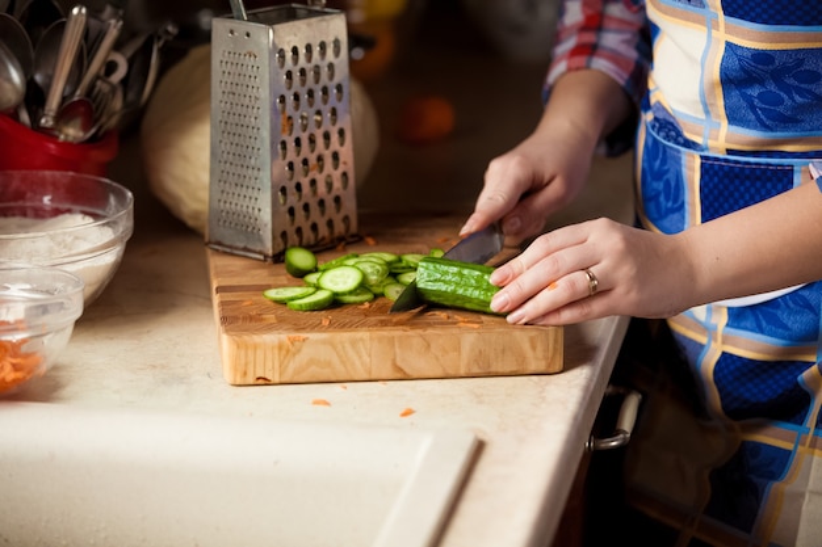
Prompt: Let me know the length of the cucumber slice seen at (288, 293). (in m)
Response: Estimated 0.04 m.

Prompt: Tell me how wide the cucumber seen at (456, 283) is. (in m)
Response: 0.04 m

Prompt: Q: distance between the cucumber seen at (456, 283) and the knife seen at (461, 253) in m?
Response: About 0.11 m.

